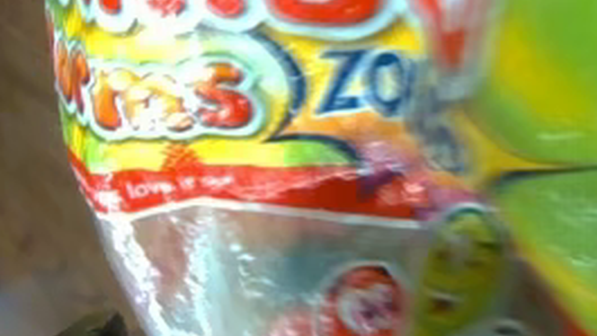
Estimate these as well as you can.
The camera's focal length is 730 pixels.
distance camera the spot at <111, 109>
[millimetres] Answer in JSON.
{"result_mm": 128}
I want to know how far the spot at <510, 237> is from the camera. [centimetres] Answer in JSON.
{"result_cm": 9.8}
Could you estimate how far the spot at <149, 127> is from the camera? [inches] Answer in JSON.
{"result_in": 4.9}
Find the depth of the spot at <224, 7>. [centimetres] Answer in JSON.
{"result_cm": 10.4}
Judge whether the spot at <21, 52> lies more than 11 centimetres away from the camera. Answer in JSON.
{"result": true}
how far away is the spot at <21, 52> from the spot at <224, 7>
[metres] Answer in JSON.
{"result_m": 0.176}
